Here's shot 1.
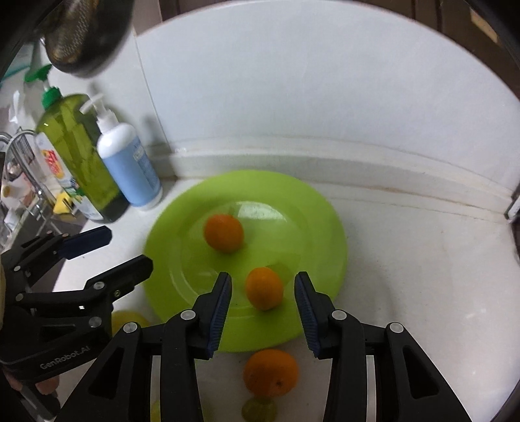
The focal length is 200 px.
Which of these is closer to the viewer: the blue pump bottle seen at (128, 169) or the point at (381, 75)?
The point at (381, 75)
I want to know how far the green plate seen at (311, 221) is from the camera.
~8.4 in
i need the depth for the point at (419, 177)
~8.7 in
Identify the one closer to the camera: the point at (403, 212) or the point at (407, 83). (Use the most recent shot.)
The point at (407, 83)
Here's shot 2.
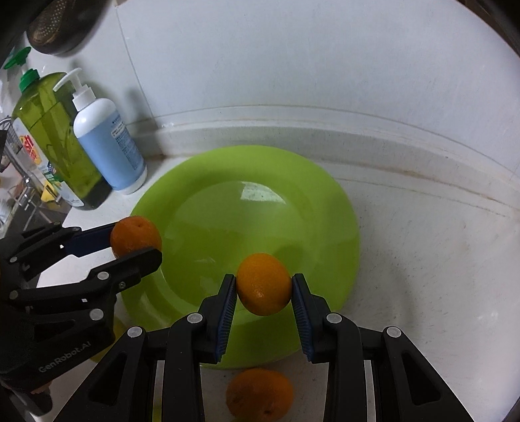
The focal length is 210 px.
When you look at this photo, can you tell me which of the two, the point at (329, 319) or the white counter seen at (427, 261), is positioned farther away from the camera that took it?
The white counter seen at (427, 261)
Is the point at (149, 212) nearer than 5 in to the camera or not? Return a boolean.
False
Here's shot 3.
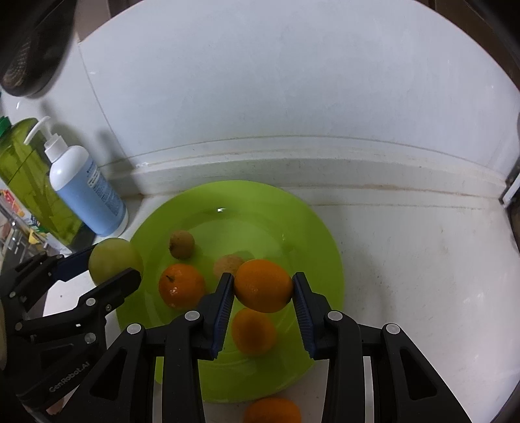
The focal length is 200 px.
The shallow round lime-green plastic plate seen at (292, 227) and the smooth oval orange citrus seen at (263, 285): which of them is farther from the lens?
The shallow round lime-green plastic plate
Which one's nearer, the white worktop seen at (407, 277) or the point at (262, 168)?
The white worktop seen at (407, 277)
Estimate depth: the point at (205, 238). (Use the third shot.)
~7.9 in
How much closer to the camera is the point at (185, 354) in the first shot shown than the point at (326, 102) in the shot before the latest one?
5.4 in
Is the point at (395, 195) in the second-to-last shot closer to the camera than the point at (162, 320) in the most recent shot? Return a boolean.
False
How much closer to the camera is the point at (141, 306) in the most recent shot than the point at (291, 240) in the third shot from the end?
2.2 in
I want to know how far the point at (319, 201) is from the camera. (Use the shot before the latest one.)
~7.0 in
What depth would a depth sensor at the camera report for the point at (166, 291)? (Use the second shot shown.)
~5.9 in
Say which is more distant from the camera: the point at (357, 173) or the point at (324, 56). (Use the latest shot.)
The point at (357, 173)
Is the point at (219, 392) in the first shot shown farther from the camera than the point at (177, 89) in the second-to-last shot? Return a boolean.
False
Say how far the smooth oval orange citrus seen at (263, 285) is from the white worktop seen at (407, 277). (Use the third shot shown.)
~6.3 in
